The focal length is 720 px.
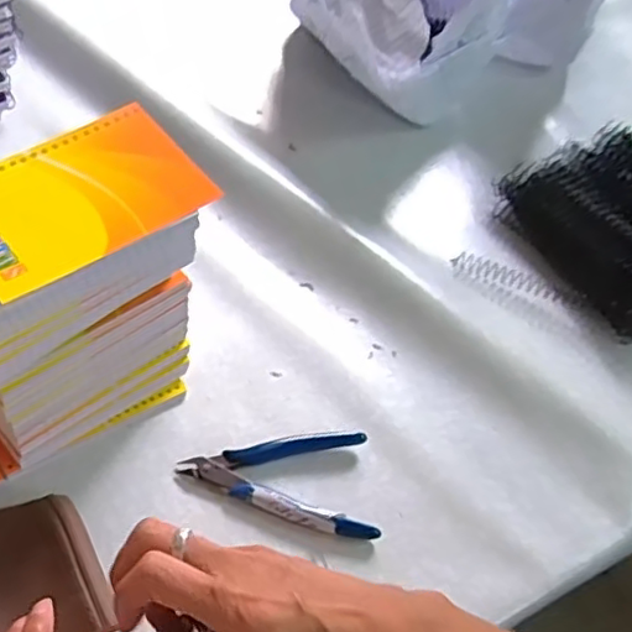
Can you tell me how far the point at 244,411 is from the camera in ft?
1.557

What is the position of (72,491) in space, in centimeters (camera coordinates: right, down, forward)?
(-14.8, 10.7, 40.7)

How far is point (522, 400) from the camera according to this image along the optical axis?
0.528m

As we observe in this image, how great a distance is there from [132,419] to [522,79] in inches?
19.95

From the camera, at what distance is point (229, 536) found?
1.367 feet

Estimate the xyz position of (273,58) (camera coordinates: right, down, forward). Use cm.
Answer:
(-4.9, -22.8, 73.1)

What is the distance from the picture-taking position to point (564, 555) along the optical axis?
1.538 feet

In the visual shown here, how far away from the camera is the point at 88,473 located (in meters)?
0.419

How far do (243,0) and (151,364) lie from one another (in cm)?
44.5

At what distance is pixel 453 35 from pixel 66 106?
299 mm

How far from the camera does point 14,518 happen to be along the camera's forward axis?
0.364 metres

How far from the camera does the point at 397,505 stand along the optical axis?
1.510ft

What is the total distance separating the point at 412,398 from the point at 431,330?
5.6 centimetres

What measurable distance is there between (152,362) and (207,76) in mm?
372

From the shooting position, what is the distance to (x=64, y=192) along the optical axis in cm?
36.0

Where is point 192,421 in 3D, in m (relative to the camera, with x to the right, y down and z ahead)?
(-0.082, 0.071, 0.462)

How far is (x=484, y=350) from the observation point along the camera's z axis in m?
0.542
